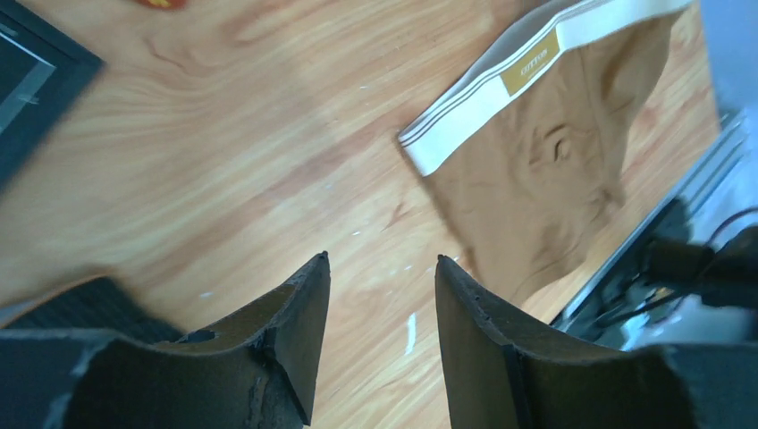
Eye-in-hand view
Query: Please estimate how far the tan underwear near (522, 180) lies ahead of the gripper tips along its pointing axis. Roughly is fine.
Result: Around 17 centimetres.
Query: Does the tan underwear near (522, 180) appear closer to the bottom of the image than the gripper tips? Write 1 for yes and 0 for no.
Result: 0.
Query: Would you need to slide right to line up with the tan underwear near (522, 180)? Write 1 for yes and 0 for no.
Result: 1
